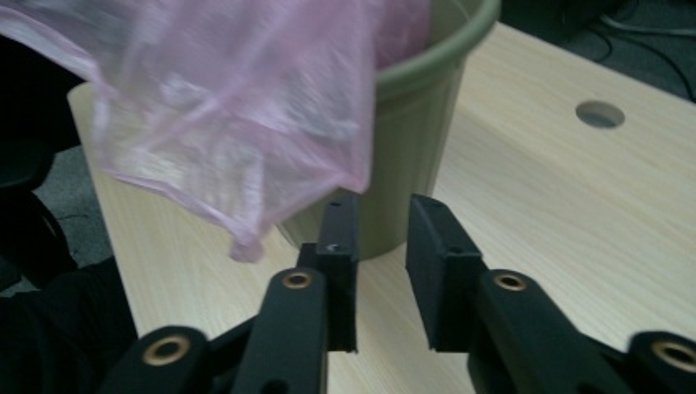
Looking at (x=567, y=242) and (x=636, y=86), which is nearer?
(x=567, y=242)

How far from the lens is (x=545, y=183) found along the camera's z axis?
354mm

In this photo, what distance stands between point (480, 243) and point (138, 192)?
372 millimetres

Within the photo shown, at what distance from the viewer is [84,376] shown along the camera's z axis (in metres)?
0.38

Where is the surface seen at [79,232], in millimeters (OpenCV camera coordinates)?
(-948, 125, 1253)

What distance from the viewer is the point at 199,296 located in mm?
319

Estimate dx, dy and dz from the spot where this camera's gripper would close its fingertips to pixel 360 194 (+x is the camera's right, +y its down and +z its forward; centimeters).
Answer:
(0.0, -0.8, 12.9)

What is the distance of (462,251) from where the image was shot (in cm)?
7.5

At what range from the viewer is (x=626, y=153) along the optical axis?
36.5 cm

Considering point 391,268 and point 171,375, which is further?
point 391,268

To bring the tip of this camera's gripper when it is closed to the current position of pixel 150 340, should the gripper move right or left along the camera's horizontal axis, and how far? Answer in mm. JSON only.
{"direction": "left", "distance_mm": 41}

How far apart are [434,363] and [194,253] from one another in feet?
0.79

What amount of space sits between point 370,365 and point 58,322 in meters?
0.39

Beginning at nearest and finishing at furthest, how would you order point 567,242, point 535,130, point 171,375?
point 171,375, point 567,242, point 535,130

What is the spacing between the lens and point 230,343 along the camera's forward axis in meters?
0.06

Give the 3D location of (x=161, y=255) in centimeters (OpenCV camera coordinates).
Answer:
(-18.3, 5.8, 35.0)

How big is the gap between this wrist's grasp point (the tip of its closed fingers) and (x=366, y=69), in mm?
70

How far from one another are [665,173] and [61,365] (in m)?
0.64

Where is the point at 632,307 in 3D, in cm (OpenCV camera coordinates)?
(22.0, 8.5, 27.2)

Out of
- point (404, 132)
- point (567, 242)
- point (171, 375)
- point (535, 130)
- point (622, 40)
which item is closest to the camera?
point (171, 375)

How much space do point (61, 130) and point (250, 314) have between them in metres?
1.29

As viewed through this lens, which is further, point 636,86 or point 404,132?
point 636,86

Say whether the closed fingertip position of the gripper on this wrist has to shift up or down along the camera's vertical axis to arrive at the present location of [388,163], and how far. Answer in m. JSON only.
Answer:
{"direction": "up", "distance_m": 0.027}

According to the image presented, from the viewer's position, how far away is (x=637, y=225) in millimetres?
314

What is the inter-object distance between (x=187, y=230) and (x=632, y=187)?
1.443ft

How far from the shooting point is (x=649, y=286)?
11.05 inches

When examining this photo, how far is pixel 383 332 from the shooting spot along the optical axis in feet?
0.93
